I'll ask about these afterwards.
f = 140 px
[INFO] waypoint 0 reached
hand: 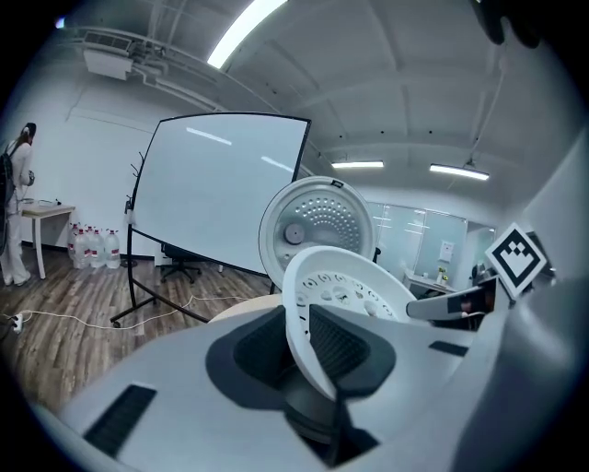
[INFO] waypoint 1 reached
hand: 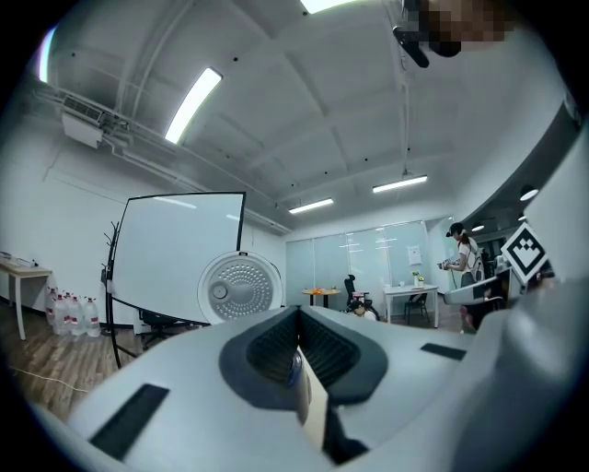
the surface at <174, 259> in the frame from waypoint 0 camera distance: 73.9 in.
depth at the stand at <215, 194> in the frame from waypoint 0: 25.9 in.
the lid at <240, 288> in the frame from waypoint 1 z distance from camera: 16.2 in.
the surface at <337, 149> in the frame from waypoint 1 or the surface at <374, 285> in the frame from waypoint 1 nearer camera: The surface at <337, 149> in the frame from waypoint 1.
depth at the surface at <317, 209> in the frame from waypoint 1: 186.6 in.
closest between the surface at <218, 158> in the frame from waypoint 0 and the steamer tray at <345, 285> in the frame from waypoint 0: The steamer tray at <345, 285> in the frame from waypoint 0.
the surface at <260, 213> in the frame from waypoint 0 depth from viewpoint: 26.3 in.
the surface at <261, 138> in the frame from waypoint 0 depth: 25.0 in.
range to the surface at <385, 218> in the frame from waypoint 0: 131.5 in.
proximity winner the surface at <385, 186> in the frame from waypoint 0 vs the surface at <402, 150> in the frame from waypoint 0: The surface at <402, 150> in the frame from waypoint 0.
